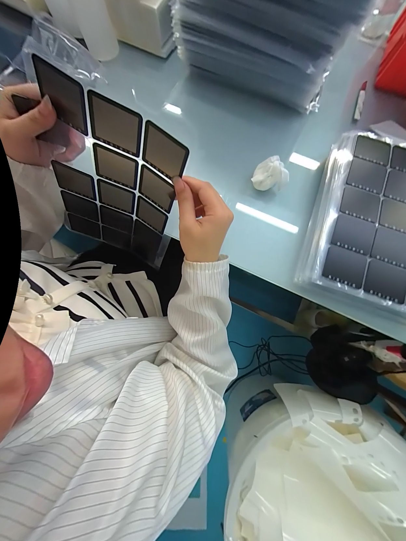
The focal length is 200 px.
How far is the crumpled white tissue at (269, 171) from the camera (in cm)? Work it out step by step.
Endpoints: (251, 178), (289, 178)
True size ≈ 6.6 cm
Apparent size = 289 - 251 = 38 px
Distance = focal length · true size / apparent size = 200 · 6.6 / 38 = 34.7 cm
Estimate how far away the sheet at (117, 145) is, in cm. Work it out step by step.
Endpoints: (32, 54), (159, 262)
True size ≈ 37.9 cm
Apparent size = √((159 - 32)² + (262 - 54)²) = 244 px
Distance = focal length · true size / apparent size = 200 · 37.9 / 244 = 31.1 cm
